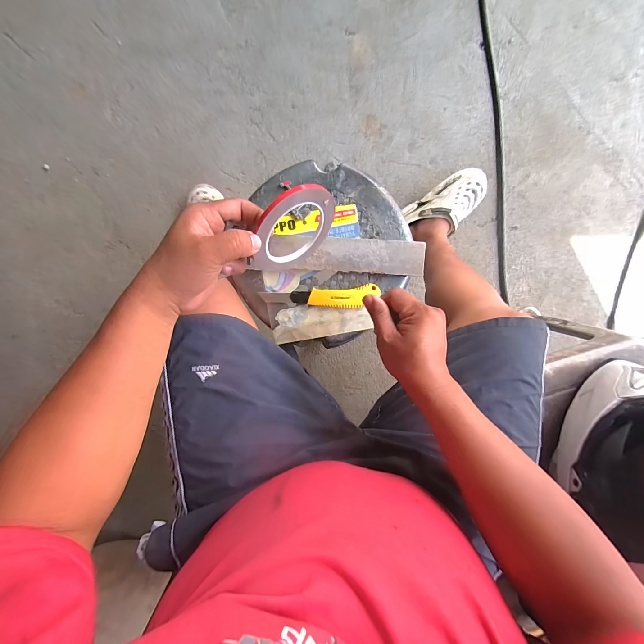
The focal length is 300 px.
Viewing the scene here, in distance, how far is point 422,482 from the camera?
15.33 inches

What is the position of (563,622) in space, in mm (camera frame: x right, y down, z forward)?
(203, 253, 253)

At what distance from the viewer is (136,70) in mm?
929

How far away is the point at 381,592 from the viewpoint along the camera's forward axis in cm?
23.3

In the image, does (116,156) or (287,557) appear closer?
(287,557)

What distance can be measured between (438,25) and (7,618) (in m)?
1.379

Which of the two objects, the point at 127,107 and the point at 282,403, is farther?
the point at 127,107

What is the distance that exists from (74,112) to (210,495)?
119.2 centimetres

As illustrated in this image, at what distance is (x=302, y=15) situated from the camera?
89.4 cm

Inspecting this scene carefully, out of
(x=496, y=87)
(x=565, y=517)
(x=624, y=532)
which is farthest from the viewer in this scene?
(x=496, y=87)

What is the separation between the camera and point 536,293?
92.0 cm

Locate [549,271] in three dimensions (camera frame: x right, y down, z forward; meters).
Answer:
(0.692, -0.153, 0.916)

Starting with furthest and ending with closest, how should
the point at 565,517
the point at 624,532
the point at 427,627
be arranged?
the point at 624,532, the point at 565,517, the point at 427,627

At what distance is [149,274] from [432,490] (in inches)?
16.08

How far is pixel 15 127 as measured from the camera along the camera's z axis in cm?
94.0

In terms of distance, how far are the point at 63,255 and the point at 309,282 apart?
0.949 meters

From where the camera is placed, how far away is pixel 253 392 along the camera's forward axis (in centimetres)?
41.8

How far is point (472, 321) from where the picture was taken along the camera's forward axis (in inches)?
19.47

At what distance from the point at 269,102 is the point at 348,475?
104.8 cm

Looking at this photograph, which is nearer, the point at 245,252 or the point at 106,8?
the point at 245,252

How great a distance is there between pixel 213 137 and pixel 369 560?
3.549 ft

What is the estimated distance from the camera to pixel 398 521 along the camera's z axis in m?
0.285

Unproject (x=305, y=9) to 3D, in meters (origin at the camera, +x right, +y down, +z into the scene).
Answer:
(-0.050, -0.925, 0.891)
